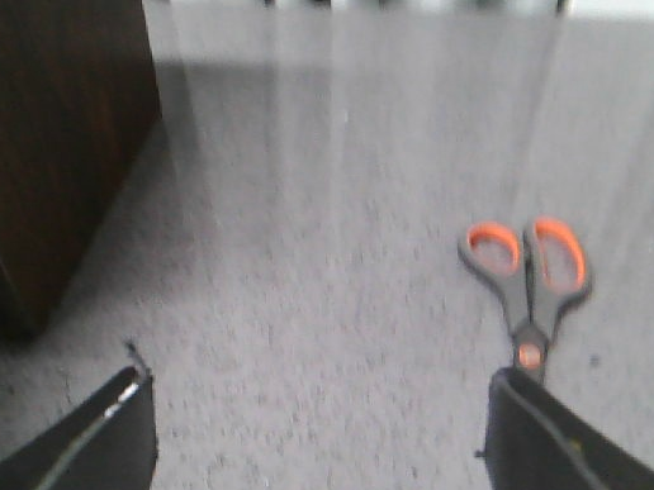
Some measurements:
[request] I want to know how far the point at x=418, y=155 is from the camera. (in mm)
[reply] 476
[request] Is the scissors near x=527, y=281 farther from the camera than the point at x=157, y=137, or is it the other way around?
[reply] point at x=157, y=137
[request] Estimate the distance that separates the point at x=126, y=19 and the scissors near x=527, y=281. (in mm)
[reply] 319
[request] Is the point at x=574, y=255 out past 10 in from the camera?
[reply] yes
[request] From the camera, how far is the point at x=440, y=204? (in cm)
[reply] 43.2
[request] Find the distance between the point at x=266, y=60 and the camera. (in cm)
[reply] 59.4
